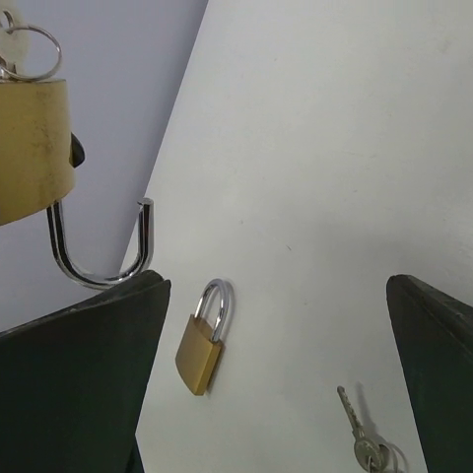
Sliding the camera sideways to centre the gold-coloured brass padlock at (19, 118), which way should it move, right or left? -> Left.
Would the key at (371, 455) take up more of the picture if it were relocated to the gold-coloured brass padlock's position? -> Yes.
From the camera's view, would pushing the gold-coloured brass padlock on its left side make it slide toward the key at (371, 455)? -> Yes.
